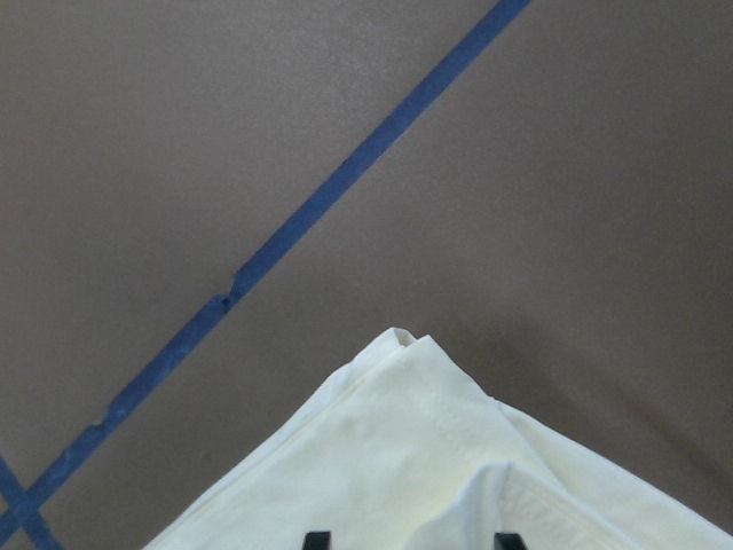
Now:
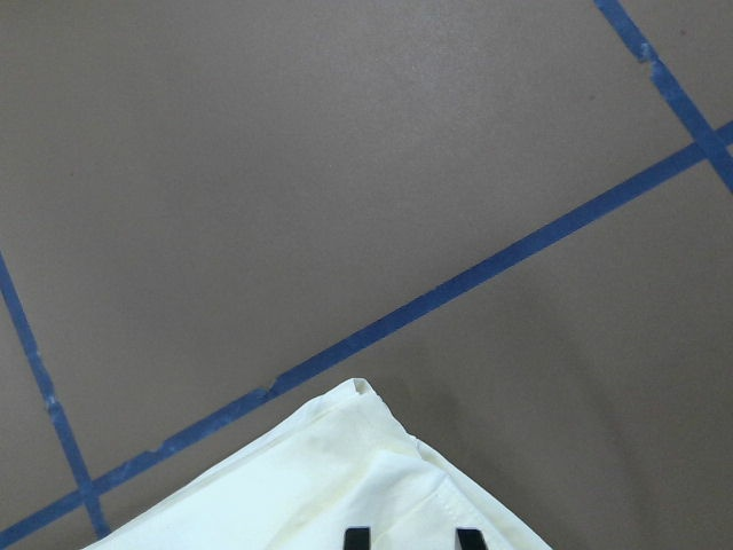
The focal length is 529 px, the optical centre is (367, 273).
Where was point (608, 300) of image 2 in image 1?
[615, 44]
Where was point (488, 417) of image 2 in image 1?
[514, 230]
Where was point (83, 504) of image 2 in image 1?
[19, 527]
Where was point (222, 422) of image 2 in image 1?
[179, 354]
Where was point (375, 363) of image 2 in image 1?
[353, 215]
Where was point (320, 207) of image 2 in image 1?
[236, 60]
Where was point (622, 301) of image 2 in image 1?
[632, 40]
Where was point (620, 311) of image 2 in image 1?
[633, 51]
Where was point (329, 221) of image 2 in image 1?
[251, 72]
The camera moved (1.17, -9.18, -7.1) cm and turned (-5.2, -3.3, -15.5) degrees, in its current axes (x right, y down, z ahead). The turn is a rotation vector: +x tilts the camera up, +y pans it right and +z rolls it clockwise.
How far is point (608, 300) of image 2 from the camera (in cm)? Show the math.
Same point in image 1: (615, 44)
Lens distortion: small
Corrected for the turn = (615, 44) rotated by (5.2, 3.3, 15.5) degrees = (727, 62)
Shift in y = 62 - 300 = -238 px
Pixels from centre = 62 - 273 = -211 px
Depth = (focal length * move down - pixels from centre * move ahead) / shift = (529 * (-9.18) - (-211) * (-7.1)) / (-238) = (-4856.22 - 1498.1) / (-238) = -6354.32 / (-238) = 26.7 cm
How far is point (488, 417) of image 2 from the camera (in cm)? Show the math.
Same point in image 1: (514, 230)
Lens distortion: small
Corrected for the turn = (514, 230) rotated by (5.2, 3.3, 15.5) degrees = (561, 227)
Shift in y = 227 - 417 = -190 px
Pixels from centre = 227 - 273 = -46 px
Depth = (focal length * move down - pixels from centre * move ahead) / shift = (529 * (-9.18) - (-46) * (-7.1)) / (-190) = (-4856.22 - 326.6) / (-190) = -5182.82 / (-190) = 27.3 cm
